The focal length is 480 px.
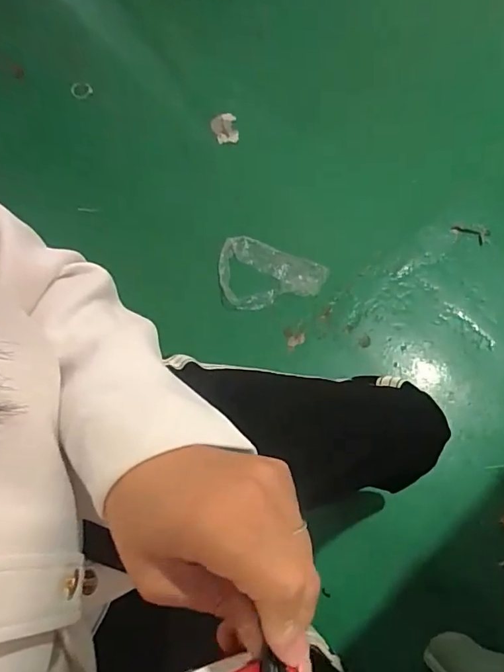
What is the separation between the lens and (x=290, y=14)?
1.36 meters

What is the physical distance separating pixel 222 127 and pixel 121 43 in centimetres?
53.3

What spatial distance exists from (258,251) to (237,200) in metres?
0.71

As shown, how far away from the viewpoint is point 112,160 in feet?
5.95

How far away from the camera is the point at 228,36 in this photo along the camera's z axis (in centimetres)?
148.2

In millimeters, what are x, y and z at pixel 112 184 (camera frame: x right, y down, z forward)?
(-460, -513, 1860)

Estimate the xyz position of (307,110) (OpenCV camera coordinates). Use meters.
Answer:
(0.192, -0.676, 1.556)

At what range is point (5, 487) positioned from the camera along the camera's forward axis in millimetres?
241

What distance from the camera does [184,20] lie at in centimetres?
155.3

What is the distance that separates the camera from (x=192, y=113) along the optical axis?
64.65 inches

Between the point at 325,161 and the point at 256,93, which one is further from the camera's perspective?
the point at 325,161

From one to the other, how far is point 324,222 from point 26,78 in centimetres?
102.0

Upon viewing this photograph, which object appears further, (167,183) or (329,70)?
(167,183)

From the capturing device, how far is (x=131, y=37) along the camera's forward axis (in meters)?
1.62

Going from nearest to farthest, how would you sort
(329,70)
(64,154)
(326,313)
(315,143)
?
(326,313)
(329,70)
(315,143)
(64,154)

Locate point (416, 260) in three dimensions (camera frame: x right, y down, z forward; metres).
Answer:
(0.408, -0.177, 1.151)

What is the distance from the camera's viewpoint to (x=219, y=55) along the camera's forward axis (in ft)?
4.95

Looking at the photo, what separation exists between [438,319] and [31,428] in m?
1.01

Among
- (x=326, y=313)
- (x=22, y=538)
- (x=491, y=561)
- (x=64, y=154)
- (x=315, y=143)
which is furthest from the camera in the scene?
(x=64, y=154)

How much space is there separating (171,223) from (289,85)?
0.67 meters

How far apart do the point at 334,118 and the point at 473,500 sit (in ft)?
3.98

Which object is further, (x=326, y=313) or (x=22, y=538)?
(x=326, y=313)

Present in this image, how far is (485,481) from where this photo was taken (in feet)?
3.17
